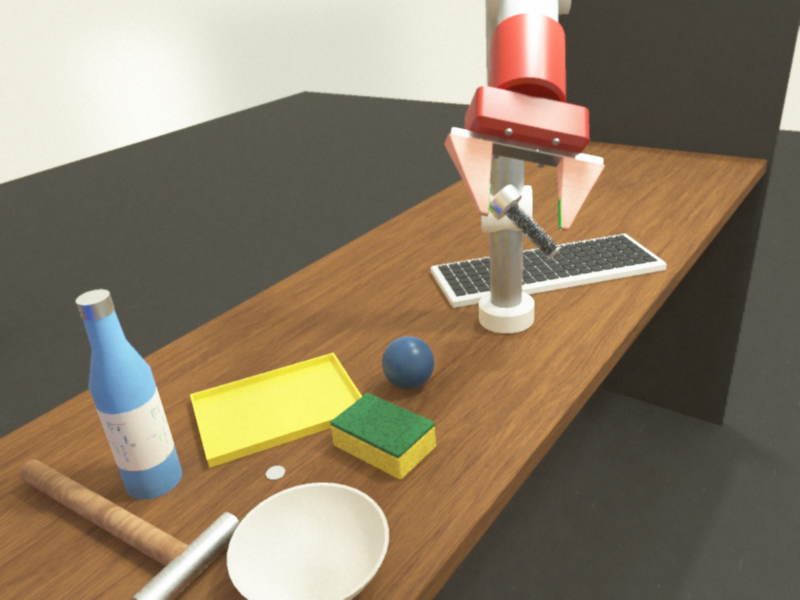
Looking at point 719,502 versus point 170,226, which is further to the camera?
point 170,226

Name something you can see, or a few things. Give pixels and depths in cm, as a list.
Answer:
- tray (272,408): 83.8 cm
- keyboard (554,271): 107.8 cm

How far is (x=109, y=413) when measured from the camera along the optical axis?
664 mm

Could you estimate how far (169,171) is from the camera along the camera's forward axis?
4513mm

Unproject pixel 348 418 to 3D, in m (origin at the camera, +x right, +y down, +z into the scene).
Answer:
(-0.058, 0.134, 0.755)

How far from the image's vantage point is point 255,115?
582.1 centimetres

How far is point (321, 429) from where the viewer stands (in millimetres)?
795

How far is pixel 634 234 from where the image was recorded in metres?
1.216

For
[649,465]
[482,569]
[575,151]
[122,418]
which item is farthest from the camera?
[649,465]

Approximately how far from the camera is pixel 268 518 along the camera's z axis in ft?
2.116

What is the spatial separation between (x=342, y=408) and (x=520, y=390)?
22.2 cm

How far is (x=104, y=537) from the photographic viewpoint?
0.676 meters

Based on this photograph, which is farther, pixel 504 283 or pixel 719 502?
pixel 719 502

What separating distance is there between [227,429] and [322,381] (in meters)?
0.138

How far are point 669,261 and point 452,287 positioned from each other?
0.371 meters

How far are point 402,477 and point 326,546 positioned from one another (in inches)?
4.49

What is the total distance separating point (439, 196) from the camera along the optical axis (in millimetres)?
1471

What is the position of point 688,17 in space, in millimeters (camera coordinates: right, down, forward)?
(640, -626, 1486)
